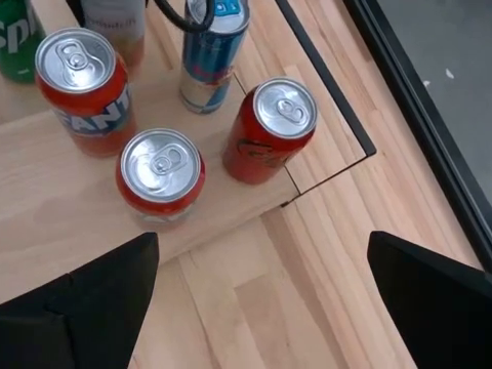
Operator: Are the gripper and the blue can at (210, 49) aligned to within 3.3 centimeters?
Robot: no
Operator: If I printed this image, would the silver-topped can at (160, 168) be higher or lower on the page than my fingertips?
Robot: higher
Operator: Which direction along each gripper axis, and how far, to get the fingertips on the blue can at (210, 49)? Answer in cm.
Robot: 3.3 centimeters left, 6.5 centimeters up and 20.5 centimeters forward
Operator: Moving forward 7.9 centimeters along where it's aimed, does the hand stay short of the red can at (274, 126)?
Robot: yes
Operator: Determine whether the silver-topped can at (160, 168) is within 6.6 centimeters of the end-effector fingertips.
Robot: no
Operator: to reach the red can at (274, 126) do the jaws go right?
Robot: yes
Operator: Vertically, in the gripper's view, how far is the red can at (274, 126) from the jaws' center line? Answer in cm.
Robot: 0.8 centimeters up
